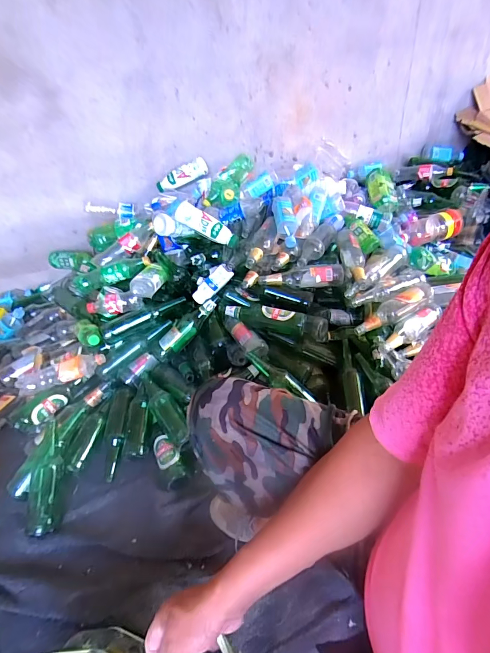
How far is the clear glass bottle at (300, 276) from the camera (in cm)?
106.5
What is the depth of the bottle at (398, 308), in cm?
101.2
